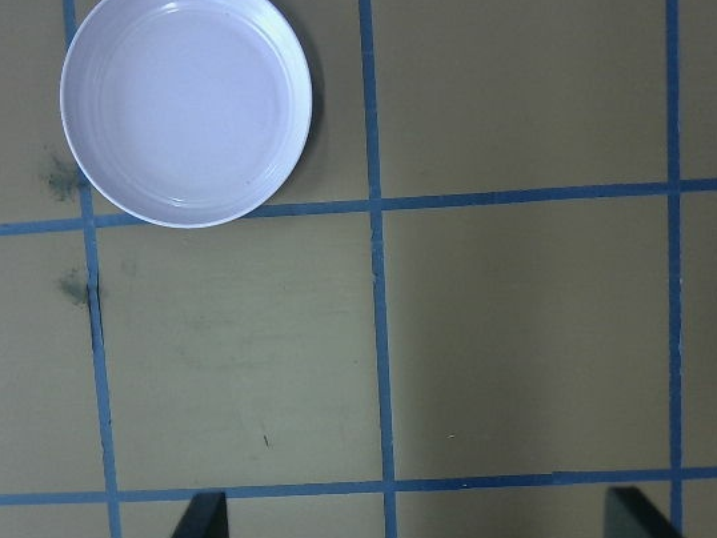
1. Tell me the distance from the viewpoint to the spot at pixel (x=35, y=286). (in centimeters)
53 cm
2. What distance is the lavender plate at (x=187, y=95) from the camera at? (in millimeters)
507 mm
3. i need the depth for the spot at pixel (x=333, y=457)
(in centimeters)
53 cm
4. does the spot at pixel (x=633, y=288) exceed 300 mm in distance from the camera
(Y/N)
Y
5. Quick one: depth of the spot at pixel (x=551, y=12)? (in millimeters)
490 mm
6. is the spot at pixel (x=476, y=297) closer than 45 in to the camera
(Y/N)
Y
